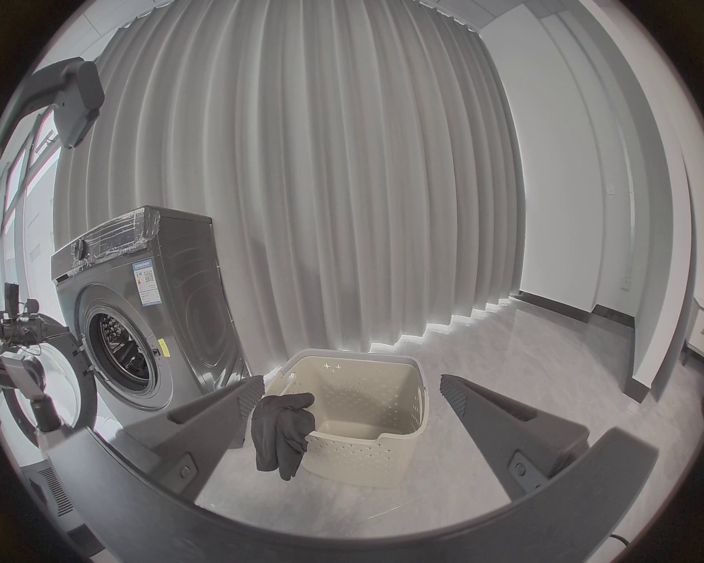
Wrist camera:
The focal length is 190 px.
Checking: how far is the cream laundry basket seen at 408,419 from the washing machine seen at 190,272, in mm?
821 mm.
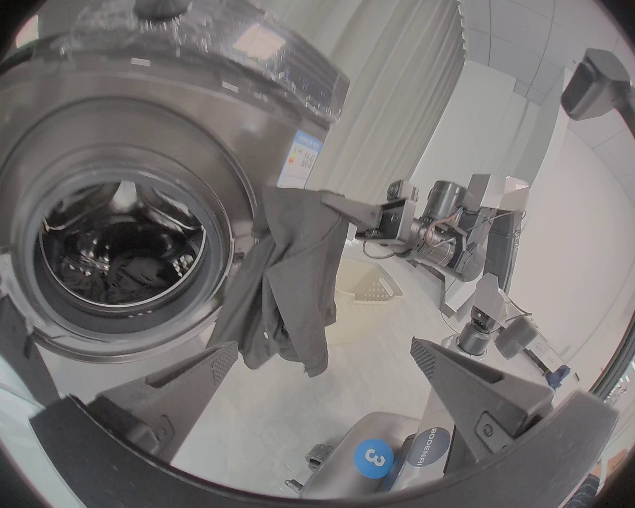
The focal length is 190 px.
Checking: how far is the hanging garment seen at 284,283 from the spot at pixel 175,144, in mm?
199 mm.
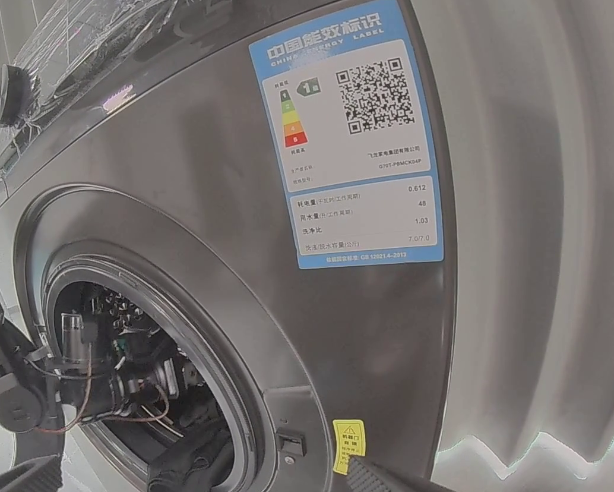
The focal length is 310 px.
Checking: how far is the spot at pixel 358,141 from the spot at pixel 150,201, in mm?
125 mm.
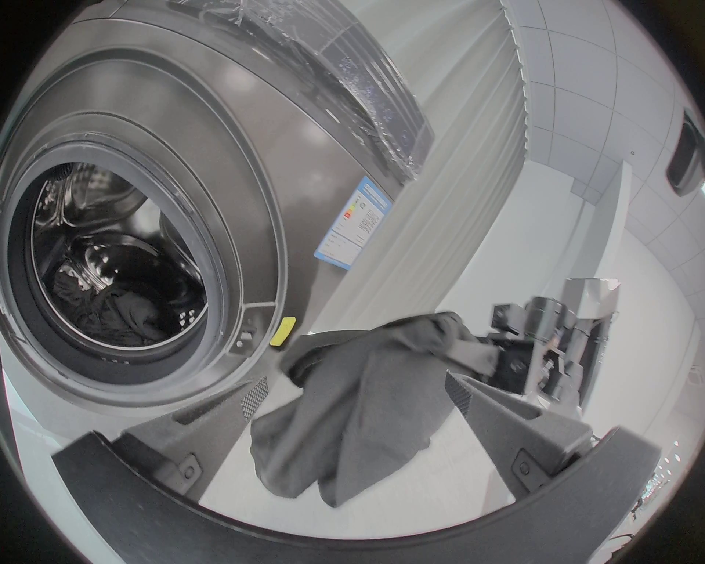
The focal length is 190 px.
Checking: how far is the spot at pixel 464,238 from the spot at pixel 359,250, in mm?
1676 mm.
